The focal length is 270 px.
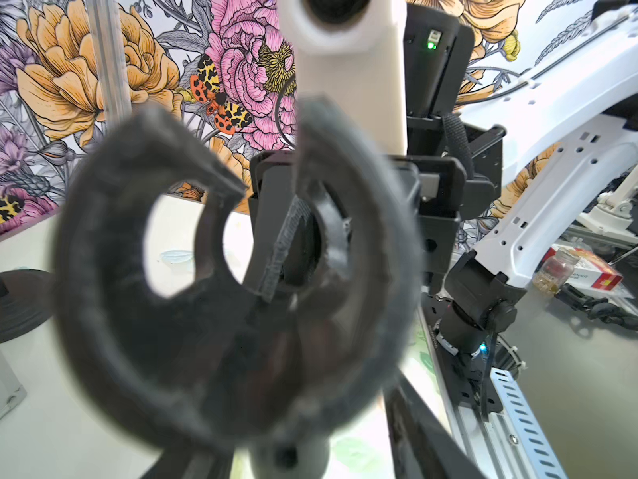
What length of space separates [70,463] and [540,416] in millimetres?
550

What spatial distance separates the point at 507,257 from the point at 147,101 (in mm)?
782

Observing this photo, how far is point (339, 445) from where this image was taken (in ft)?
0.984

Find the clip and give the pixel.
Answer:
[205, 332]

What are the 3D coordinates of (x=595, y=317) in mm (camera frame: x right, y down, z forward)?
(592, 156, 588)

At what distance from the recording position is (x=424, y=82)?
16.7cm

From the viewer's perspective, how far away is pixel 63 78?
20.19 inches

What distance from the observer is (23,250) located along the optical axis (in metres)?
0.426

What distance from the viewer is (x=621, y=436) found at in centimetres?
38.2

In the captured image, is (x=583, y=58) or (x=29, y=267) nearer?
(x=583, y=58)

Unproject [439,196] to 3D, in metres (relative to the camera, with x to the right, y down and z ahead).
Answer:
(0.054, -0.018, 0.121)

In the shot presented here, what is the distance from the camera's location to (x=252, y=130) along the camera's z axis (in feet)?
2.072

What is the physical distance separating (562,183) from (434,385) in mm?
284

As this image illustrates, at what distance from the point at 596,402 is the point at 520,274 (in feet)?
0.901

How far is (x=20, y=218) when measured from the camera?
49.1cm

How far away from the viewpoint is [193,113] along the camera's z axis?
628 mm

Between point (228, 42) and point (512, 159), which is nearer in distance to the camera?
point (512, 159)

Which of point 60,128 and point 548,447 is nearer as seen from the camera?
point 548,447
